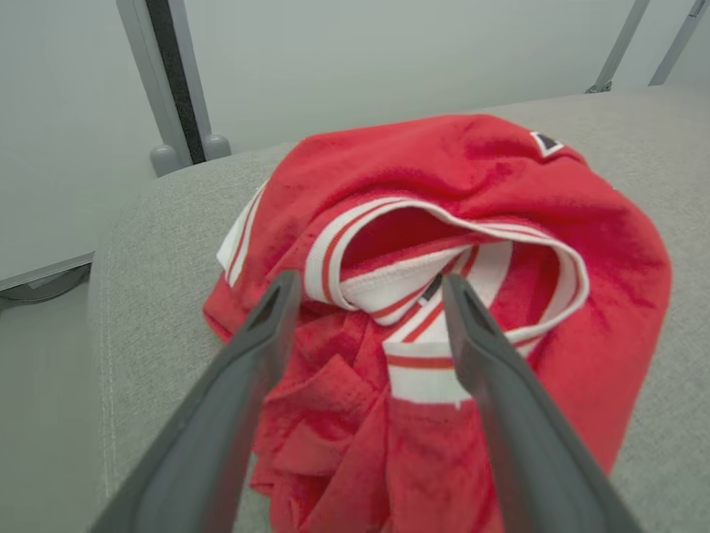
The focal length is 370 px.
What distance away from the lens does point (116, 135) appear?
0.506 m

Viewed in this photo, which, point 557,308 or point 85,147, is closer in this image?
point 557,308

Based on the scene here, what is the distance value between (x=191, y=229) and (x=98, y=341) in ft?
0.336

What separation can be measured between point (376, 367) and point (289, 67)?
54.3cm

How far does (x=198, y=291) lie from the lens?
0.810ft

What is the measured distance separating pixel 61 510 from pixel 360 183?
23.13 inches

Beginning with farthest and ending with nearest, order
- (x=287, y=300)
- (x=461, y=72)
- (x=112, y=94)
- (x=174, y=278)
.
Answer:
(x=461, y=72) > (x=112, y=94) > (x=174, y=278) > (x=287, y=300)

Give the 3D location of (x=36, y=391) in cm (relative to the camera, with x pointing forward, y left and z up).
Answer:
(54.8, 48.1, -18.9)

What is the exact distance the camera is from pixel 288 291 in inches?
3.77

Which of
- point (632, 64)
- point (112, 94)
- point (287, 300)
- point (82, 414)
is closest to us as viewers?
point (287, 300)

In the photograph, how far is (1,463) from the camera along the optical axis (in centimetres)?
47.9

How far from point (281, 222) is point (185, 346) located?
0.119 m

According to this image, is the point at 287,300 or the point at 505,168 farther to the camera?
the point at 505,168

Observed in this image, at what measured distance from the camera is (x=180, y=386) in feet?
0.677

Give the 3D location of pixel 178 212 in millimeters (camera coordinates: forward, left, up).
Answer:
(309, 148, 45)

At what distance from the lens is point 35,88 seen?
427mm

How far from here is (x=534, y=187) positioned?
141mm

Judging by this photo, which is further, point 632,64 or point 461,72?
point 632,64

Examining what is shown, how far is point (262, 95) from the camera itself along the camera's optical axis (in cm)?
55.9

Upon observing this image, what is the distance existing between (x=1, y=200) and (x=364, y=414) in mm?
616

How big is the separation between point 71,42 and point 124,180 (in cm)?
19.1

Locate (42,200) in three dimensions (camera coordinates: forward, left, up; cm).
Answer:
(51.5, 44.2, 9.3)

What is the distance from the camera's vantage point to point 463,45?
642 millimetres
